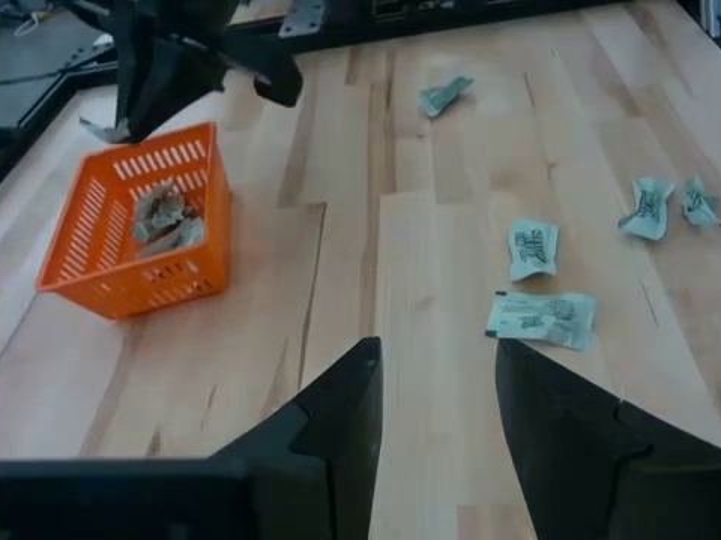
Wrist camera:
What forward advance puts the fingertips level with the basket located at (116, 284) in mm? Just the number.

191

how far r the fingers from the pale green packet located at (544, 317)
(Unit: mm) Just the number.

188

What lateral offset do the fingertips have to make up to be aligned with the basket in mm?

left: 190

